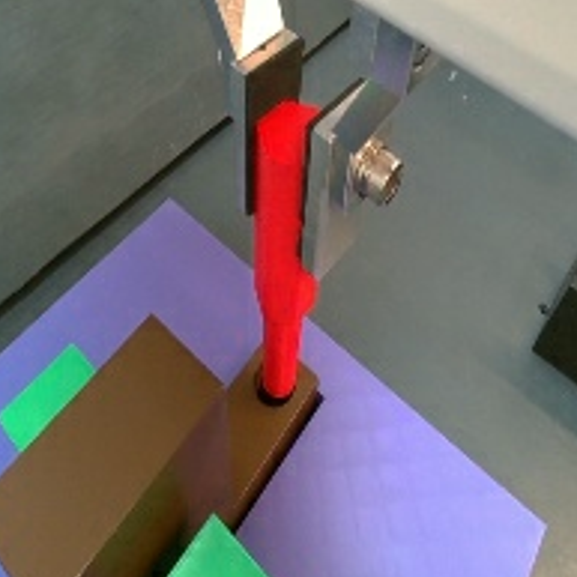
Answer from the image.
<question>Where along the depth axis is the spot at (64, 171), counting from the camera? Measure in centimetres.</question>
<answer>32.1cm</answer>
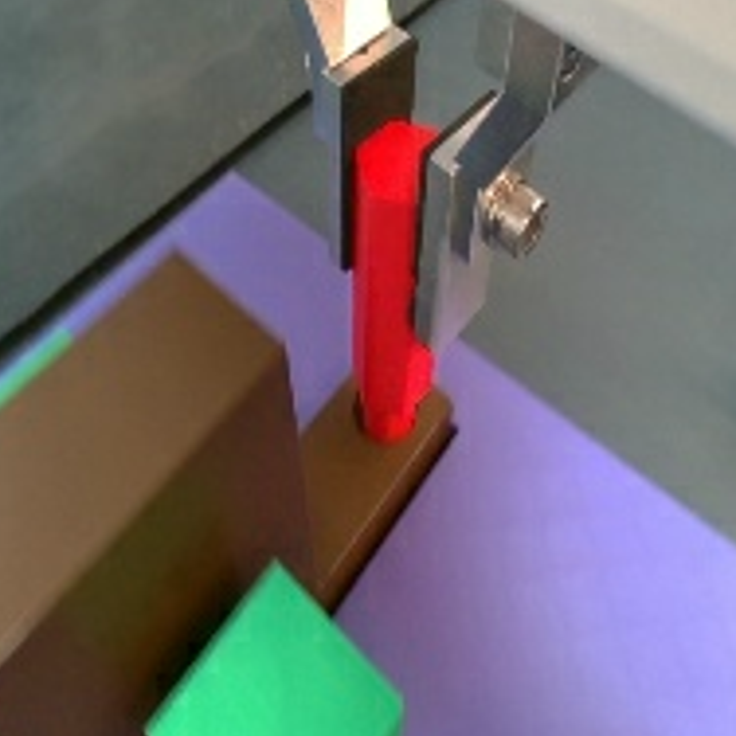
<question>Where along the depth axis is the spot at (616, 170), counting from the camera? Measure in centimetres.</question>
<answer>34.6cm</answer>
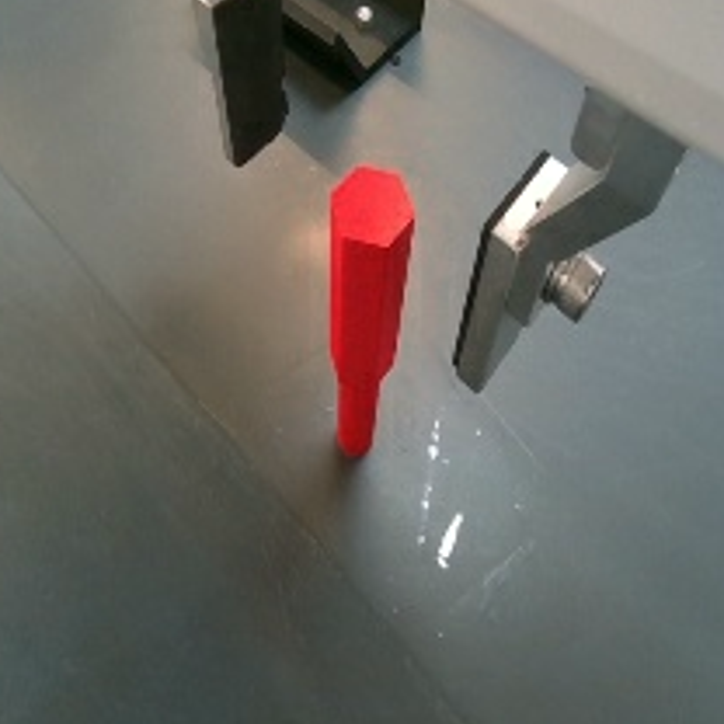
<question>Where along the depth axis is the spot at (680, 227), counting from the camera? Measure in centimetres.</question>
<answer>28.2cm</answer>
